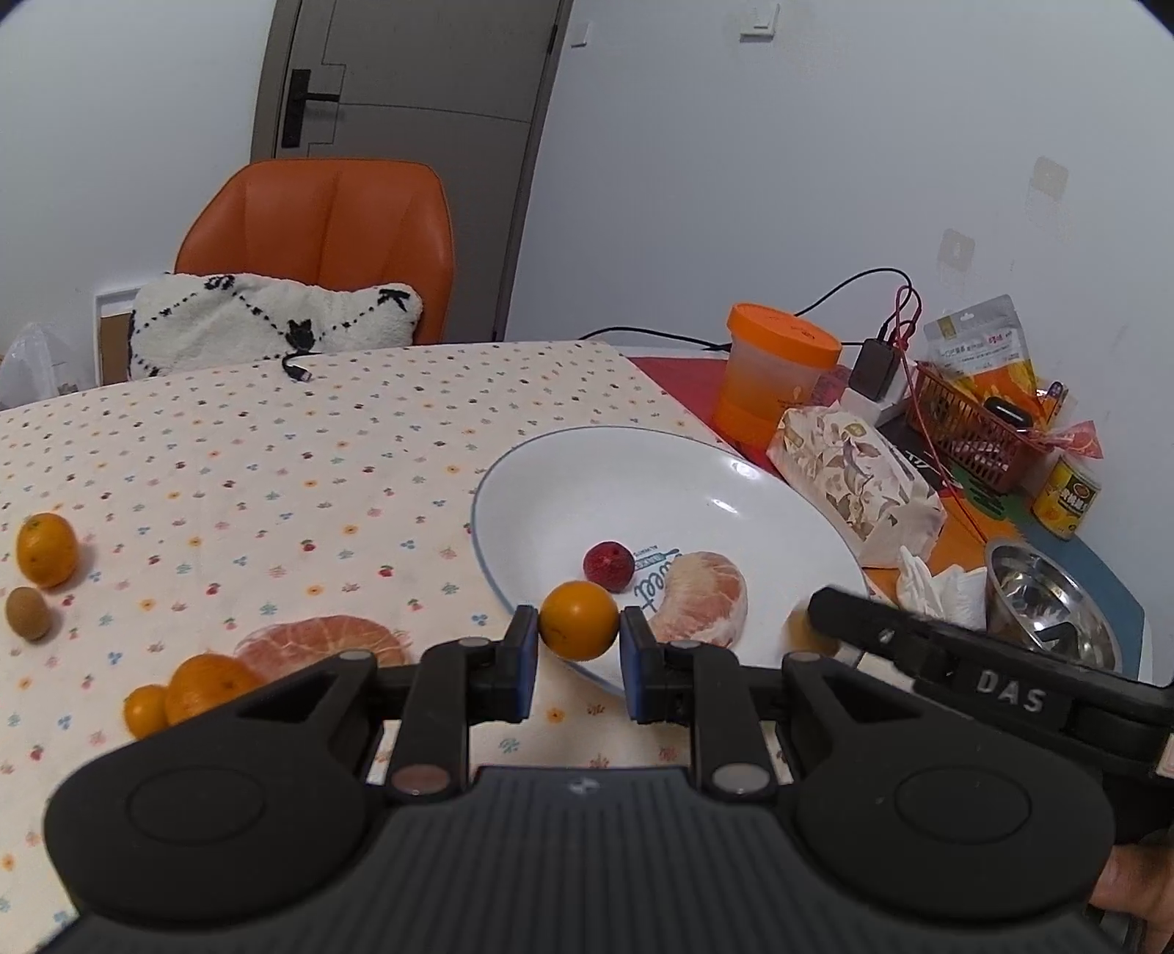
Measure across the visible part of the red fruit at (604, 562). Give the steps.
Real span ≈ 2.5 cm
Edge pixels: (586, 552), (632, 578)
Span in the image = √((632 - 586)² + (578 - 552)²) = 53 px
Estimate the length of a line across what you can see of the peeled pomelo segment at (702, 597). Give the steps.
Real span ≈ 3.9 cm
Edge pixels: (663, 595), (747, 601)
Span in the image = √((747 - 663)² + (601 - 595)²) = 84 px
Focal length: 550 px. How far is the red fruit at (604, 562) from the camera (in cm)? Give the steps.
Distance = focal length × real span / span in the image = 550 × 2.5 / 53 = 25.9 cm
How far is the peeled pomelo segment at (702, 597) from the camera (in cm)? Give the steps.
Distance = focal length × real span / span in the image = 550 × 3.9 / 84 = 25.5 cm
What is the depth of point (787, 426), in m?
0.396
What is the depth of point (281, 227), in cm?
67.2
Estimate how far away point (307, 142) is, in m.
1.088
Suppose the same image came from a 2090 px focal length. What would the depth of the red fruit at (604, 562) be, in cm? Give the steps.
Distance = focal length × real span / span in the image = 2090 × 2.5 / 53 = 98.6 cm
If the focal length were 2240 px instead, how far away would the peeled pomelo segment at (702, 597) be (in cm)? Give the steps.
Distance = focal length × real span / span in the image = 2240 × 3.9 / 84 = 104.0 cm
